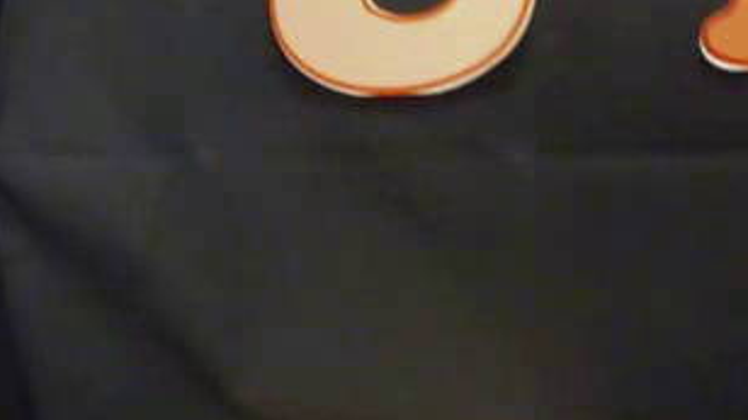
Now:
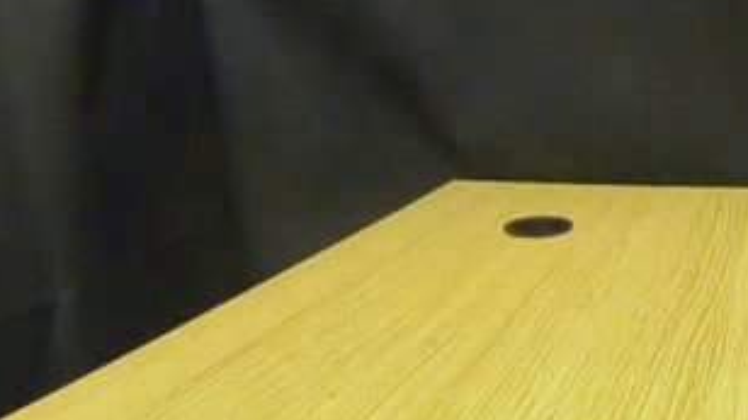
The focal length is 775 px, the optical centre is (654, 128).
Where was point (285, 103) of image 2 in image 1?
[78, 351]
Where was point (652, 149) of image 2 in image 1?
[407, 418]
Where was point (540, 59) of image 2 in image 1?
[299, 332]
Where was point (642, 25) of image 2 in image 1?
[389, 306]
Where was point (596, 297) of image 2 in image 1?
out of view
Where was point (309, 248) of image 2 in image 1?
out of view
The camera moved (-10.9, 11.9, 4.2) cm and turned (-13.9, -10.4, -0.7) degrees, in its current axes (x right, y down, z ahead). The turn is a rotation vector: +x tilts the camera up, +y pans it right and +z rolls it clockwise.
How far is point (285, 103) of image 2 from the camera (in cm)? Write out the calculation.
Match in image 1: (78, 351)
Lens distortion: too large to triangulate
Depth by eye ≈ 72.0 cm
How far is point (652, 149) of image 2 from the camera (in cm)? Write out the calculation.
Match in image 1: (407, 418)
Lens distortion: too large to triangulate
Depth by eye ≈ 73.4 cm
